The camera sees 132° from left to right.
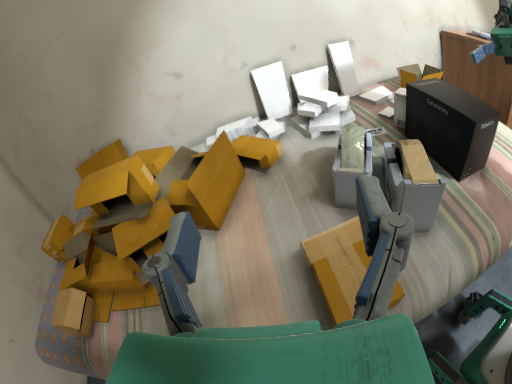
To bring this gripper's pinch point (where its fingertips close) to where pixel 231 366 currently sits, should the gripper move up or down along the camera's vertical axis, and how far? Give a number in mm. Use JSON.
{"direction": "down", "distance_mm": 20}

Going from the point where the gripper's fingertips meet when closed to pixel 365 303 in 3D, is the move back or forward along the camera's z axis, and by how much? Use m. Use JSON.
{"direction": "back", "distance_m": 0.070}

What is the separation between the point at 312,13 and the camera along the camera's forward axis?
65.3cm

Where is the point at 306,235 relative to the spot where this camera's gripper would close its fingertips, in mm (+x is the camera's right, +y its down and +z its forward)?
(96, 77, 325)

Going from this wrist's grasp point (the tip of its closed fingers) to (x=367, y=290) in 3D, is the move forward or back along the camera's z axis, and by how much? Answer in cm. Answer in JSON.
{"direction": "back", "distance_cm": 7.0}

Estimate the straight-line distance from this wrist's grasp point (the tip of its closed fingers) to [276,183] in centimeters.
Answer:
47.3

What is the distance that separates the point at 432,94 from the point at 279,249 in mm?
525

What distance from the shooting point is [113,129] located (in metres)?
0.812

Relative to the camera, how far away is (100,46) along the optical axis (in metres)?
0.578

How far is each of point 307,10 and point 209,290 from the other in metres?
0.980

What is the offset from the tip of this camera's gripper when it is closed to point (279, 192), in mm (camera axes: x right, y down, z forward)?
(51, -12, 442)

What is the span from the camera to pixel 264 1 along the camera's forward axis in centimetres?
60.7

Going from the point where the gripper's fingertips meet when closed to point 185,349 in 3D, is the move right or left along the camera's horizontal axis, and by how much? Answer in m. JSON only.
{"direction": "left", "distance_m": 0.025}

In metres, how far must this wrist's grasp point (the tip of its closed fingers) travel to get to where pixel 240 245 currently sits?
0.378

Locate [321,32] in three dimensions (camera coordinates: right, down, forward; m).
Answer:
(0.264, -0.643, 0.709)

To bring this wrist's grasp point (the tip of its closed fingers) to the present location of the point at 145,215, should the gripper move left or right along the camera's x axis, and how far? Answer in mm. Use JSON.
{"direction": "left", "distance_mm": 250}

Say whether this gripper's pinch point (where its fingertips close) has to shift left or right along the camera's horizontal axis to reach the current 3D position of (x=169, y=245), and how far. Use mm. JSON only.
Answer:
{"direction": "left", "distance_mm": 53}

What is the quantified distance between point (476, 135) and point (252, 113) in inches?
31.76

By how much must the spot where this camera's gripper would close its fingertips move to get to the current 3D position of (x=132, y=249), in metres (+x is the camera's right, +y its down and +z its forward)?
(-0.246, 0.097, 0.245)

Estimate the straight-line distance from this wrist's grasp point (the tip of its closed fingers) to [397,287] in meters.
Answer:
0.268
